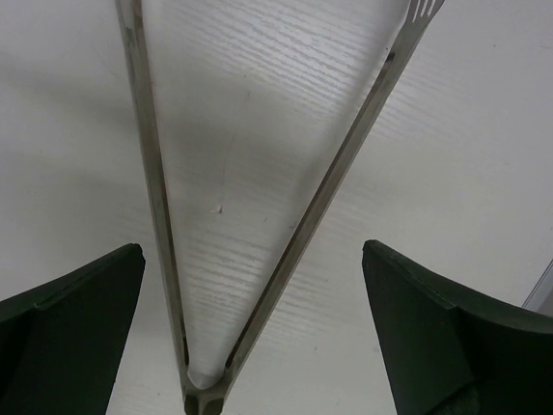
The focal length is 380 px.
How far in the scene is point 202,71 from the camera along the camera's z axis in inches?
6.75

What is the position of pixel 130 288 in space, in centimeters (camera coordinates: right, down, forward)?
(-5.2, 2.9, 13.5)

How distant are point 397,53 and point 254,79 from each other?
67 millimetres

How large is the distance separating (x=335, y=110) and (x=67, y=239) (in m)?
0.149

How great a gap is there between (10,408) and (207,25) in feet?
0.503

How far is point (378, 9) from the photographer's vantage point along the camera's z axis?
169 mm

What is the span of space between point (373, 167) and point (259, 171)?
0.056 meters

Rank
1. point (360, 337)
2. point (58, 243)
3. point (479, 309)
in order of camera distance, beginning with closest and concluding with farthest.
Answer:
point (479, 309), point (58, 243), point (360, 337)

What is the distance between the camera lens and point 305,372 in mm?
223

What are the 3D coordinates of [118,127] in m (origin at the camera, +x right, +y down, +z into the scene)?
(-0.074, -0.037, 0.176)

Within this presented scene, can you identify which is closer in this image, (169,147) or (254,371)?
(169,147)

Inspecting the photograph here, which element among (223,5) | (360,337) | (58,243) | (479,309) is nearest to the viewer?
(479,309)

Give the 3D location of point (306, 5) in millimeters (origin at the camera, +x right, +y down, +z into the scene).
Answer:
(13, -89, 166)

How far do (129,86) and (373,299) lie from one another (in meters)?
0.139

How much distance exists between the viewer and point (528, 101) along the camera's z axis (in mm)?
186

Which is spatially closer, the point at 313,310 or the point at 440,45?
the point at 440,45

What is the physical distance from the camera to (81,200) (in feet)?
0.608

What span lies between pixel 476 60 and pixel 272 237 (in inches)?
5.08

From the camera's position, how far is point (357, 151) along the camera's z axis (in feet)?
0.614

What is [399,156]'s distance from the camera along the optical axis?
0.622 ft

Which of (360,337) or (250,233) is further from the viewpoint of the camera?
(360,337)

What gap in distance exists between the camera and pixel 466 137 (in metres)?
0.189

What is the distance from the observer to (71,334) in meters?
0.094
